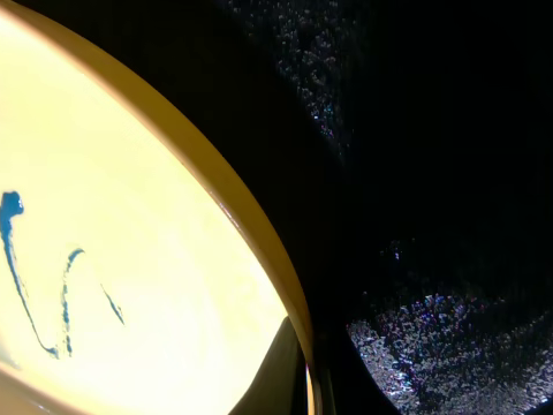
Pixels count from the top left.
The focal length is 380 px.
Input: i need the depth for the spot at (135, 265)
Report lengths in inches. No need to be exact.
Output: 4
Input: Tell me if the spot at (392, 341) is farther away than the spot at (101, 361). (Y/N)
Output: N.
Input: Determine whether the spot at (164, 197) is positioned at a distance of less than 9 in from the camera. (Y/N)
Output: Y.
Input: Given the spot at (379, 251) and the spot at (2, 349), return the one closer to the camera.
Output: spot at (379, 251)
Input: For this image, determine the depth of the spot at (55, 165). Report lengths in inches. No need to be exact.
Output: 4
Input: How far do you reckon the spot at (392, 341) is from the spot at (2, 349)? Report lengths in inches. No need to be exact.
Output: 6
